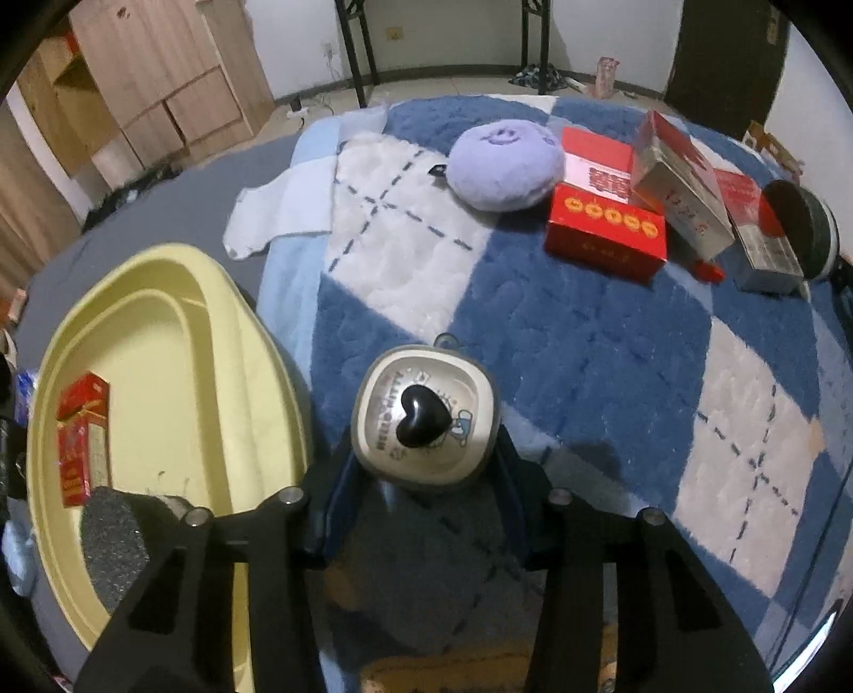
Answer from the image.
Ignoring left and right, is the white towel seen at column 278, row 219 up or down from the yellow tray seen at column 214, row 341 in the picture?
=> up
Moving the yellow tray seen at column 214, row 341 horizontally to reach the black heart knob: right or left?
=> right
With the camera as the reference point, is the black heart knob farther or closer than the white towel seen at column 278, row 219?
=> closer
